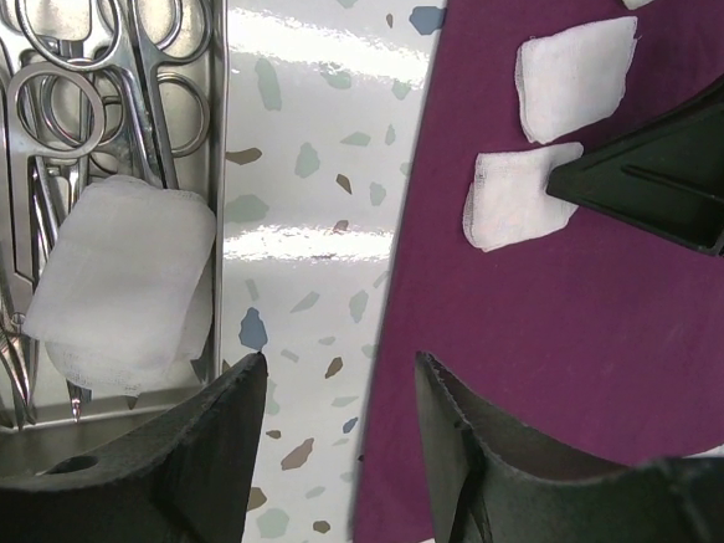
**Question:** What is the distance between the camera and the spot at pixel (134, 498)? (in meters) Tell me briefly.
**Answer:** The spot at pixel (134, 498) sits 0.060 metres from the camera.

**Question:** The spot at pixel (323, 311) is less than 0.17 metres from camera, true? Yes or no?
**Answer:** no

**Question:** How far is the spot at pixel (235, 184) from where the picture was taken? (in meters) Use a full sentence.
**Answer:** Measured from the camera, the spot at pixel (235, 184) is 0.193 metres away.

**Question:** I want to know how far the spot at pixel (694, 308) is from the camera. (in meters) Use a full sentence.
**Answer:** From the look of it, the spot at pixel (694, 308) is 0.368 metres from the camera.

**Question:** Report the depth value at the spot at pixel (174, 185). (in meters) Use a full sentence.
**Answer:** The spot at pixel (174, 185) lies at roughly 0.174 metres from the camera.

